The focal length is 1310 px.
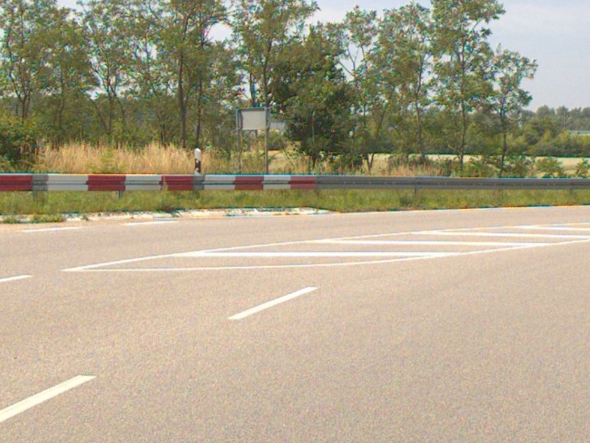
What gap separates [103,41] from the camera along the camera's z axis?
3872 centimetres

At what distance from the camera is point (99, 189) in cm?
2670

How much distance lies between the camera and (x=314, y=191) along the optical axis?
31.5 meters

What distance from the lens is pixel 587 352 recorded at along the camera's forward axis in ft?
36.0

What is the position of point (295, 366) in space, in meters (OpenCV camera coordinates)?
(0.00, 1.03, 9.83)

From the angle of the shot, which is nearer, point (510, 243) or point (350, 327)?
point (350, 327)

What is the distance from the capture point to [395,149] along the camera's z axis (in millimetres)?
44068

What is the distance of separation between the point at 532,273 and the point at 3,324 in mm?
9216

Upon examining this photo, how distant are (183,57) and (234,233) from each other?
50.8ft

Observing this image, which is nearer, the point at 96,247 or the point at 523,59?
the point at 96,247

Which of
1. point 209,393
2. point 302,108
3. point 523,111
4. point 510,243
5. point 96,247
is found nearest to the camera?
point 209,393

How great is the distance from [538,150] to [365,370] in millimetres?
36370

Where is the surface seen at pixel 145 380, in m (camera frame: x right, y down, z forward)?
(-1.01, 1.02, 9.04)

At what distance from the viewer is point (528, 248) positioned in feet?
77.3

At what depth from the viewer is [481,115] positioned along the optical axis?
47.7 meters

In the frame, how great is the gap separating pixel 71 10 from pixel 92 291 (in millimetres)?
30680

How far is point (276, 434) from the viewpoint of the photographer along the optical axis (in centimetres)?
744

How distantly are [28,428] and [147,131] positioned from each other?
103 ft

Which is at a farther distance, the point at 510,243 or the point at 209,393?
the point at 510,243

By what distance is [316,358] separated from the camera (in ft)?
33.7

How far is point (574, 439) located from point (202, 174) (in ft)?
82.3

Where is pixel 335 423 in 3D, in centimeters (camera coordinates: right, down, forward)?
(24, 113, 773)

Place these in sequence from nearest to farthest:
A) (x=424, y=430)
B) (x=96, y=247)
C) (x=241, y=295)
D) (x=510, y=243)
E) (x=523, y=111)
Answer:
(x=424, y=430) < (x=241, y=295) < (x=96, y=247) < (x=510, y=243) < (x=523, y=111)
